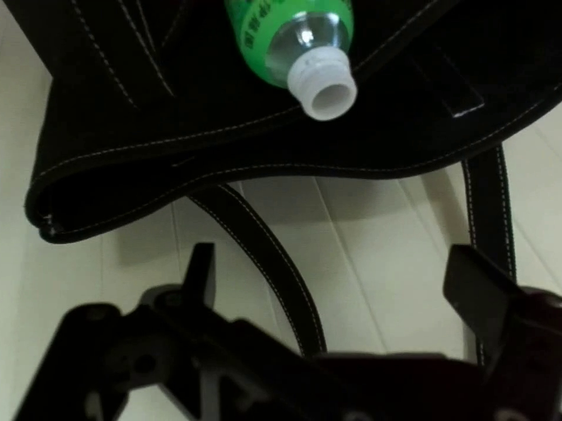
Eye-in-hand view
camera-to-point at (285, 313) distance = 399 mm
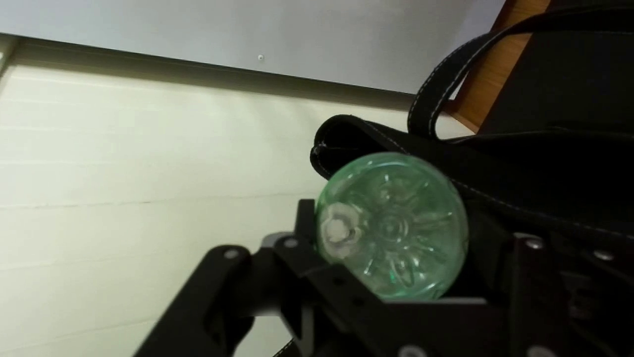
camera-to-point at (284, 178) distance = 573 mm
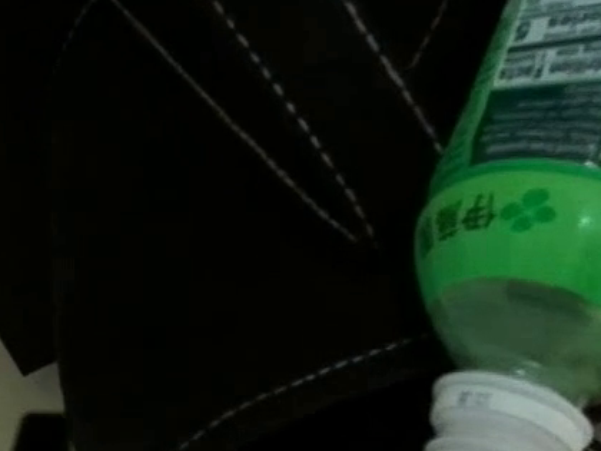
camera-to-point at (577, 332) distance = 218 mm
